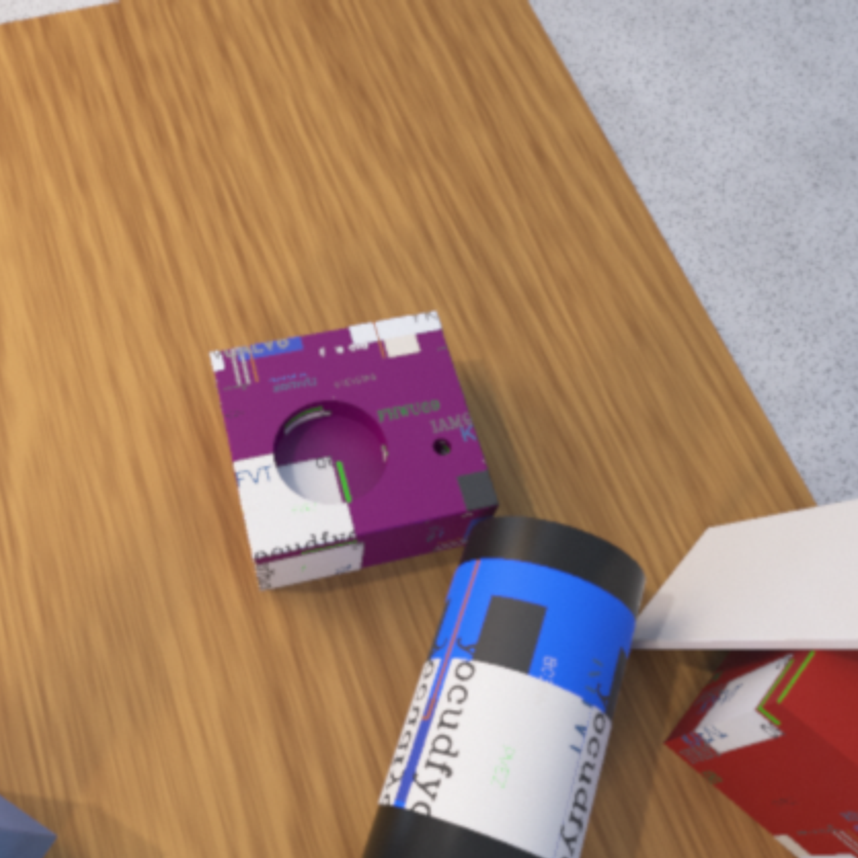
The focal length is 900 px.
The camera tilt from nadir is 28°.
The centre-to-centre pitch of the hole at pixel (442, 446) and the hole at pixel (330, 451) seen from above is 3.7cm.
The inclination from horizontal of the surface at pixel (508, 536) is 41°.
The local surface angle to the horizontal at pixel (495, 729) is 14°.
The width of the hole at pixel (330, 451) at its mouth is 3.8cm.
